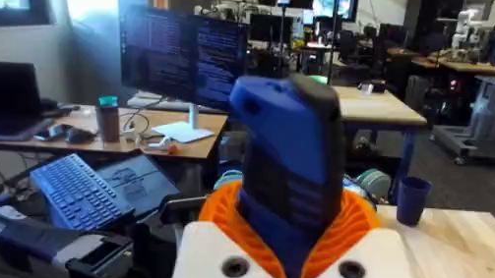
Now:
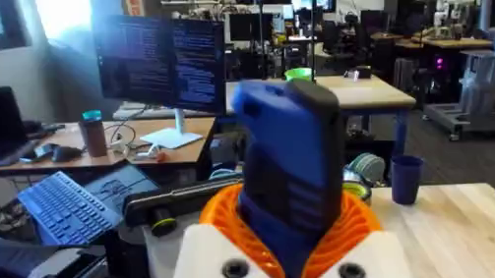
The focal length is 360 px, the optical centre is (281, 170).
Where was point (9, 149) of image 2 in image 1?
[24, 126]
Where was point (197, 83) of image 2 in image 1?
[215, 81]
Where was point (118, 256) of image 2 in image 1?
[145, 250]
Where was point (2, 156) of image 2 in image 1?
[17, 132]
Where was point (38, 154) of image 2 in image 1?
[52, 133]
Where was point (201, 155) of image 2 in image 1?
[211, 152]
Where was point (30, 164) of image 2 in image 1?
[43, 142]
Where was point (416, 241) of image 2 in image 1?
[416, 262]
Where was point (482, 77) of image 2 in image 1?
[494, 104]
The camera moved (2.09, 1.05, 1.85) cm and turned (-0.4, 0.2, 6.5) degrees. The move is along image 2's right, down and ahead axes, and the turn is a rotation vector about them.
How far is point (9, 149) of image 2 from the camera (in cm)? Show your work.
Same point in image 1: (24, 126)
Lens distortion: small
With the camera's turn undone = (24, 126) rotated by (0.4, -0.2, -6.5) degrees = (18, 153)
Shift in x = 18 - 9 = 9 px, too small to triangulate
Depth by eye ≈ 142.3 cm
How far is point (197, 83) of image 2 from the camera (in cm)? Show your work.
Same point in image 1: (215, 81)
Lens distortion: small
With the camera's turn undone = (215, 81) rotated by (0.4, -0.2, -6.5) degrees = (204, 86)
Shift in x = 204 - 197 = 7 px, too small to triangulate
Depth by eye ≈ 122.3 cm
